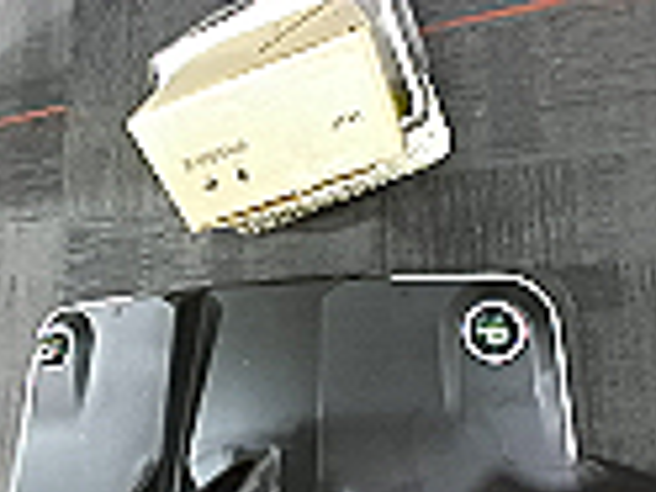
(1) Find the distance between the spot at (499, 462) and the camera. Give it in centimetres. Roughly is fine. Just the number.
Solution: 39
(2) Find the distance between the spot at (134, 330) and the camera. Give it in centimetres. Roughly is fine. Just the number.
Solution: 57
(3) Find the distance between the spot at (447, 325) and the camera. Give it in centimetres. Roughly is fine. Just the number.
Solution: 43
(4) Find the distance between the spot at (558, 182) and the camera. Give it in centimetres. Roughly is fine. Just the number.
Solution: 65
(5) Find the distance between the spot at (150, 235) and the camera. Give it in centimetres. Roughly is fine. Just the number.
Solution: 93
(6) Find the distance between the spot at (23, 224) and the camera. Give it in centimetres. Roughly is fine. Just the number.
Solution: 107
